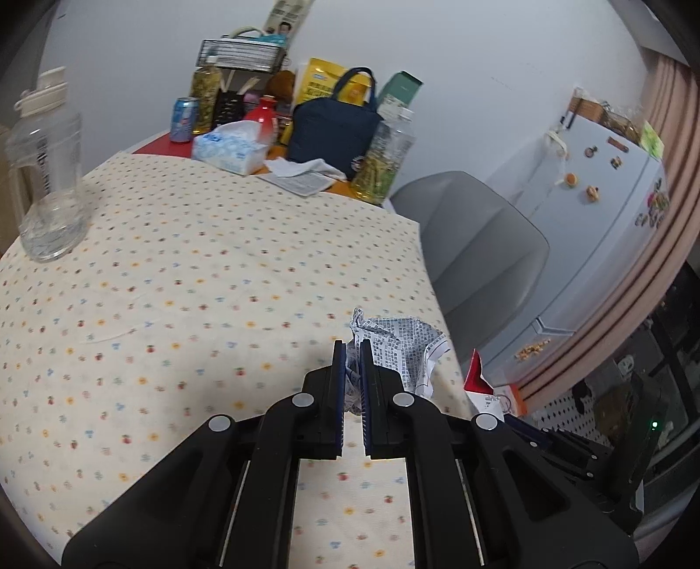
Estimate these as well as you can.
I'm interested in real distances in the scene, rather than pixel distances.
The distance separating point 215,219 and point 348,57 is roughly 761 mm.
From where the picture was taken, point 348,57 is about 674 mm away.
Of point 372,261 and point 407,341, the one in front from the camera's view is point 407,341.
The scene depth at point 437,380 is 292 mm.
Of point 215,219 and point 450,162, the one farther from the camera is point 450,162.
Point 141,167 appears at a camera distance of 371 mm.
